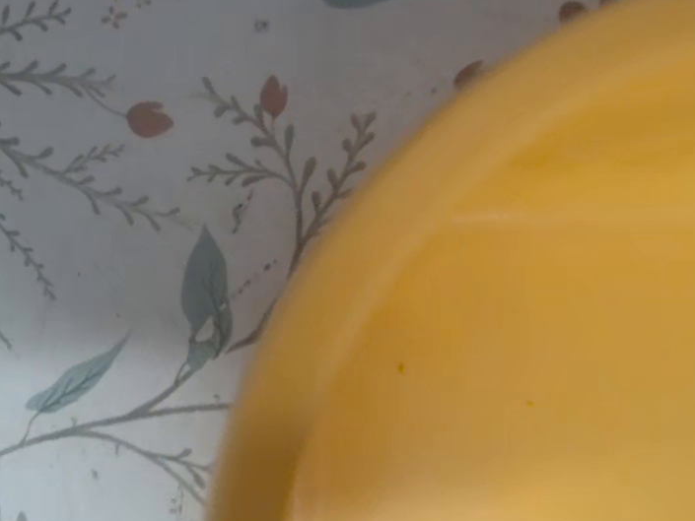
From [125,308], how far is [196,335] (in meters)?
0.02

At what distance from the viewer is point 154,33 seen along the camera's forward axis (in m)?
0.14

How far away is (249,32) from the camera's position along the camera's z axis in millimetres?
141

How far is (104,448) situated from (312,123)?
0.08 metres

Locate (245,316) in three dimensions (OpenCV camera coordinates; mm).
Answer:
(-23, 12, 145)

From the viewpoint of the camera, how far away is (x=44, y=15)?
0.14 metres

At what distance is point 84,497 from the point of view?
0.14 meters

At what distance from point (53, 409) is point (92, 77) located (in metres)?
0.07

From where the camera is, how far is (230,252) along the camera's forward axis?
143 mm

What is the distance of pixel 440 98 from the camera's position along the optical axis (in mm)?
145

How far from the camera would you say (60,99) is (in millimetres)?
138

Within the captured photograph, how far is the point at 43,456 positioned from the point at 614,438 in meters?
0.12

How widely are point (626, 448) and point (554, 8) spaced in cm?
8.1

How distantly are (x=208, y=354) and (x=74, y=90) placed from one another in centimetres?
6.3

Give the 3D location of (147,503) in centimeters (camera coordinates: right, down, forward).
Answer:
(-4.6, 5.2, 14.5)

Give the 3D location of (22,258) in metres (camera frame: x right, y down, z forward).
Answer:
(-0.074, 0.000, 0.139)

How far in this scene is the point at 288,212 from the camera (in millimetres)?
144

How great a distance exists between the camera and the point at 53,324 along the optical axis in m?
0.14
